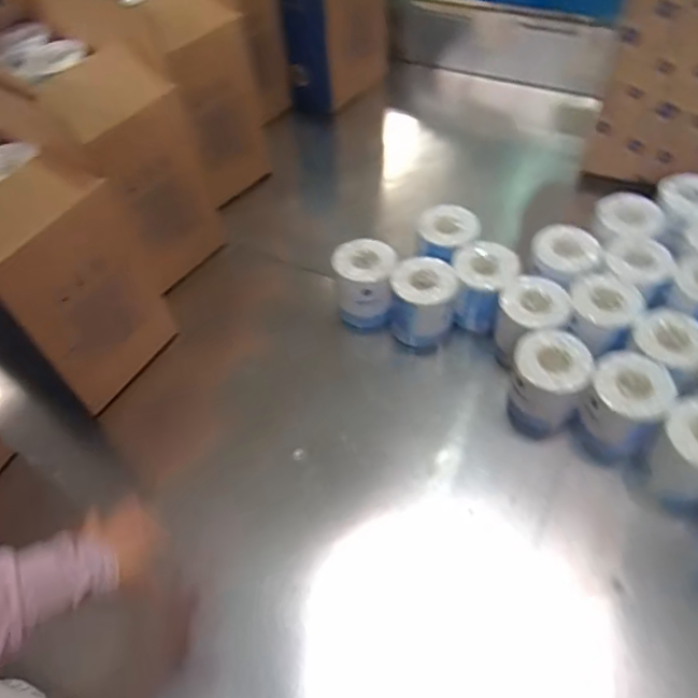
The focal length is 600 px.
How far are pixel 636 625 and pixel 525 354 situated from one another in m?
0.362

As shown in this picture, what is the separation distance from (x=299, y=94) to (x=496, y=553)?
3.690 ft

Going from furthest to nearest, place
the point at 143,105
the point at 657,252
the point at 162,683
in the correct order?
the point at 657,252, the point at 143,105, the point at 162,683

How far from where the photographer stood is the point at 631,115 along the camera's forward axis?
112.6cm

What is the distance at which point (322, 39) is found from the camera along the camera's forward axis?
131.8 centimetres

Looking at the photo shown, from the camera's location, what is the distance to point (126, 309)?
0.888 m

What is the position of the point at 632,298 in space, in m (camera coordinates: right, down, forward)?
(0.417, -0.074, 0.895)

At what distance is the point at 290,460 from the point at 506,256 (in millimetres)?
474

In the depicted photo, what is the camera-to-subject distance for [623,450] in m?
0.861

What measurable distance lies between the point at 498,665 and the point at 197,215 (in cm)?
85.3

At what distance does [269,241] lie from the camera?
4.027 ft

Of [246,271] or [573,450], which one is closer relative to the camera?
[573,450]

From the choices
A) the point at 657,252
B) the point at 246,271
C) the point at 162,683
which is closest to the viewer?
the point at 162,683

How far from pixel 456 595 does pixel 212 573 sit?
33.8 cm

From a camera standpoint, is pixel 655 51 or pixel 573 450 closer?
pixel 573 450

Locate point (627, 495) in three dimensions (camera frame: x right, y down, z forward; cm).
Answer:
(38.1, 20.0, 83.2)

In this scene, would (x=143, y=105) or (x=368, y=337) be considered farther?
(x=368, y=337)

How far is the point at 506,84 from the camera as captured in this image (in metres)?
1.581

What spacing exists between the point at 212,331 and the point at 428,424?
470 millimetres

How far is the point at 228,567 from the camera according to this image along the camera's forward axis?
2.767 feet

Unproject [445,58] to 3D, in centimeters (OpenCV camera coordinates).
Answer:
(25.0, -75.3, 156.1)

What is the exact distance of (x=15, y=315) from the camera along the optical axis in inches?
29.66

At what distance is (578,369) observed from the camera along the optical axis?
0.823 metres
